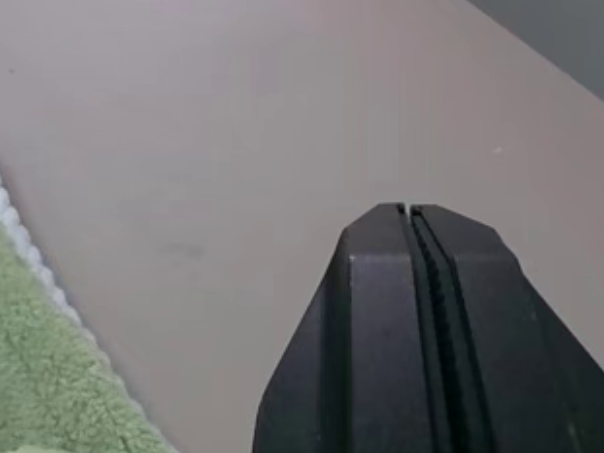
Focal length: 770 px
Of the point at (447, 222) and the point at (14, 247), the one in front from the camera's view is the point at (447, 222).
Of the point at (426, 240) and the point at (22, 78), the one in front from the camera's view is the point at (426, 240).
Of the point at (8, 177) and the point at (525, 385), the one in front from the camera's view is the point at (525, 385).
